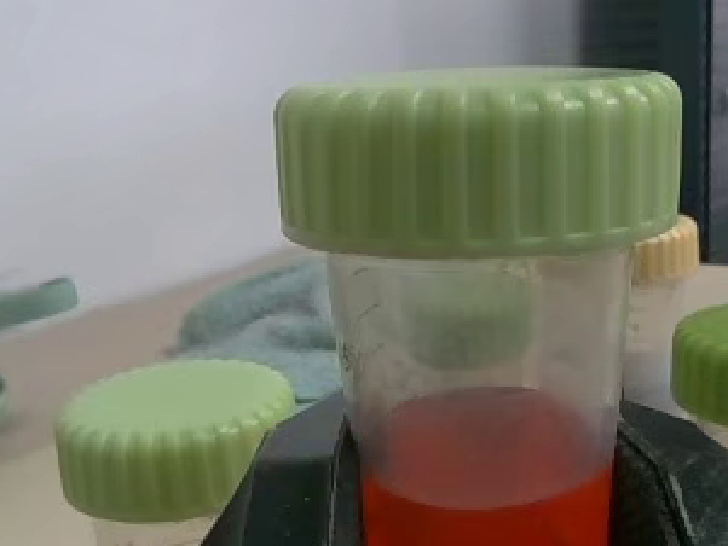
<question>How far from the camera would you say point column 586, row 105 is in inches?</question>
<answer>Around 2.7 in</answer>
<question>How far is point column 260, row 484 from where the picture was taken in inches?</question>
<answer>Around 3.1 in</answer>
<question>In this photo, does point column 383, row 146 lie less than 6.3 in from the point the shot was taken from?</question>
<answer>Yes</answer>
<question>Which one is less deep in the scene, point column 528, row 496 or point column 378, row 10?</question>
<answer>Point column 528, row 496</answer>
<question>What's the range from the camera to point column 376, row 172 in inches?</question>
<answer>Around 2.7 in</answer>
<question>How far away does point column 528, row 148 sit from the point where this was shot in inches?</question>
<answer>Around 2.6 in</answer>
